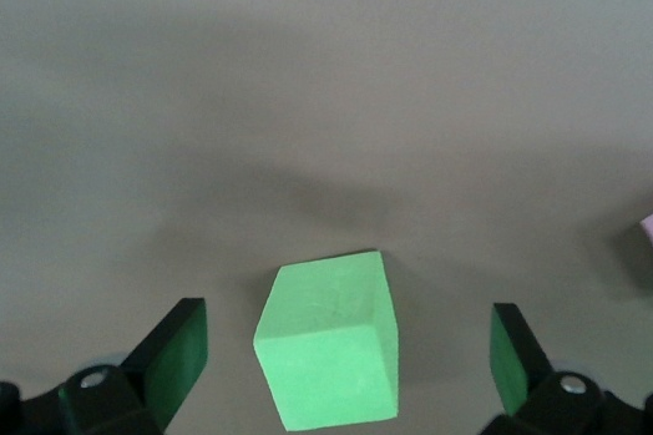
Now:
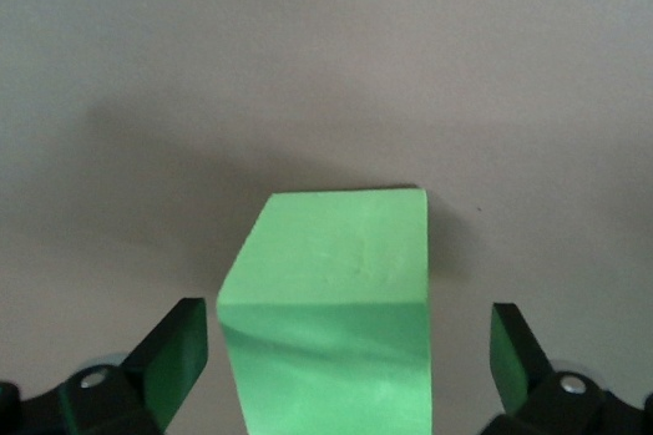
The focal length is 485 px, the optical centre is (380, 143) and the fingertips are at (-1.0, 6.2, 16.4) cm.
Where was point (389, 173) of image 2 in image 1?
[355, 243]
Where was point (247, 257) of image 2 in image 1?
[268, 311]
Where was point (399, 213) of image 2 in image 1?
[362, 270]
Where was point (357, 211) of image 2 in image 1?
[335, 271]
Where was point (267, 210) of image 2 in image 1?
[278, 278]
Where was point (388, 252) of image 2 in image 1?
[354, 297]
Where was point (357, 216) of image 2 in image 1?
[335, 275]
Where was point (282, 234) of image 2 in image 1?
[288, 296]
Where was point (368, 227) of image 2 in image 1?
[342, 282]
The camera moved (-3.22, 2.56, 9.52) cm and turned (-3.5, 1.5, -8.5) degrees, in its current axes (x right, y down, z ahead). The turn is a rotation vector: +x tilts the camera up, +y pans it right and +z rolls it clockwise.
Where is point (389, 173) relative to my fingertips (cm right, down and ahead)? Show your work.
In image 1: (355, 243)
Lens distortion: small
With the camera's turn undone = (355, 243) rotated by (3.5, -1.5, 8.5) degrees = (330, 207)
Shift in x = 330 − 389 = -59 px
Pixels from centre = 330 − 380 = -50 px
Depth = (focal length × move right − pixels from centre × move ahead) ÷ shift = (485 × (-3.22) − (-50) × 9.52) ÷ (-59) = (-1561.7 − (-476)) ÷ (-59) = -1085.7 ÷ (-59) = 18.4 cm
Right of the camera = (x − centre x) × depth ÷ focal length = (389 − 380) × 18.4 ÷ 485 = 0.3 cm
Down from the camera = (y − centre y) × depth ÷ focal length = (173 − 143) × 18.4 ÷ 485 = 1.1 cm
Offset = (right, down, depth) − fingertips = (0.3, 1.1, 18.4) − (-1.0, 6.2, 16.4) = (1.3, -5.1, 2.0) cm
Would closing now pinch that exact spot? no
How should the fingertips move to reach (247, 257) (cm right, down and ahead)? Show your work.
In image 1: (268, 311)
Lens distortion: small
With the camera's turn undone = (268, 311) rotated by (3.5, -1.5, 8.5) degrees = (235, 261)
Shift in x = 235 − 247 = -12 px
Pixels from centre = 235 − 380 = -145 px
Depth = (focal length × move right − pixels from centre × move ahead) ÷ shift = (485 × (-3.22) − (-145) × 9.52) ÷ (-12) = (-1561.7 − (-1380.4)) ÷ (-12) = -181.3 ÷ (-12) = 15.1 cm
Right of the camera = (x − centre x) × depth ÷ focal length = (247 − 380) × 15.1 ÷ 485 = -4.1 cm
Down from the camera = (y − centre y) × depth ÷ focal length = (257 − 143) × 15.1 ÷ 485 = 3.5 cm
Offset = (right, down, depth) − fingertips = (-4.1, 3.5, 15.1) − (-1.0, 6.2, 16.4) = (-3.1, -2.7, -1.3) cm
Would closing now pinch that exact spot? no
